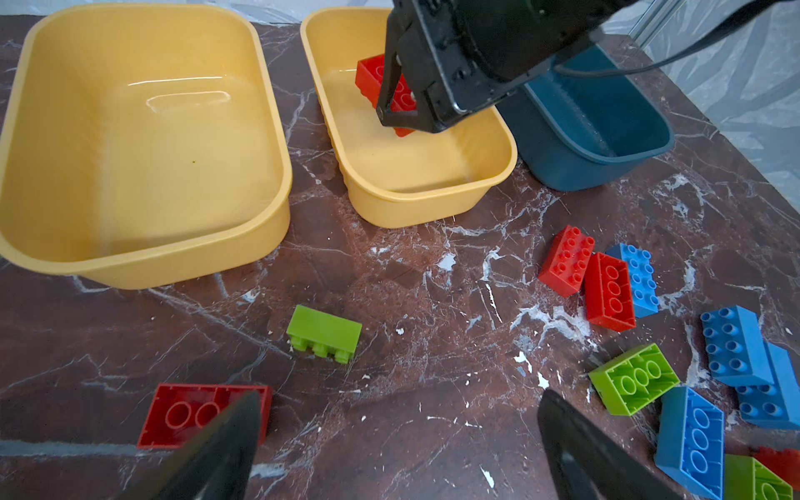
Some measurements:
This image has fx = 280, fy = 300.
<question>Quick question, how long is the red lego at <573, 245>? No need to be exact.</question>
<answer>64 mm</answer>
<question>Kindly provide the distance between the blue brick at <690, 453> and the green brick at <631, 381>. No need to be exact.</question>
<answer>56 mm</answer>
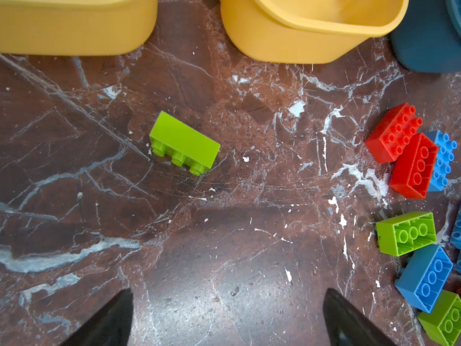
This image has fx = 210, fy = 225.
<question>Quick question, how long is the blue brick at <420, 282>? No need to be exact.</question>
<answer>70 mm</answer>
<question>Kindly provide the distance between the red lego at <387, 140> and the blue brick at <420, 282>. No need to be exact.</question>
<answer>152 mm</answer>
